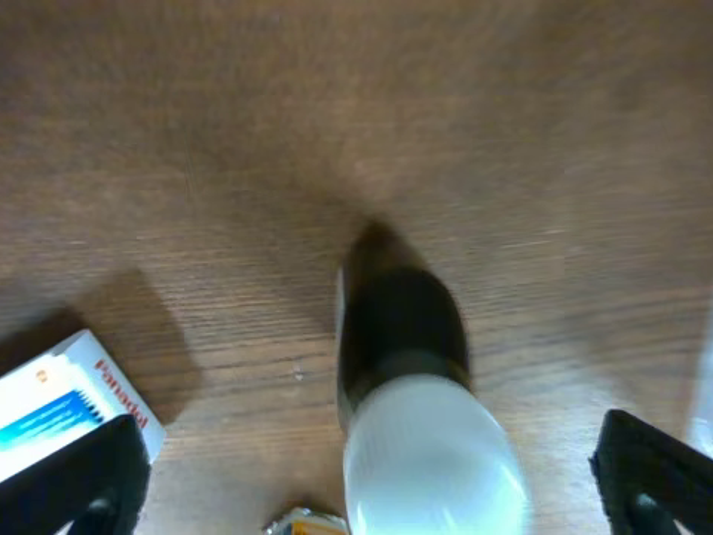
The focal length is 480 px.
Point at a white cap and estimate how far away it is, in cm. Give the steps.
Pixel: (435, 482)
Opposite edges: (345, 454), (514, 454)
Span in pixels = 514 − 345 = 169 px
Physical span ≈ 2.8 cm
Distance from the camera = focal length × physical span ÷ span in pixels = 480 × 2.8 ÷ 169 = 8.0 cm
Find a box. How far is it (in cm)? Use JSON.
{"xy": [28, 413], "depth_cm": 15.5}
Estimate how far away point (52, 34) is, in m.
0.156
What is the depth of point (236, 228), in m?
0.175
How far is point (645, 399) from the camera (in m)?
0.205
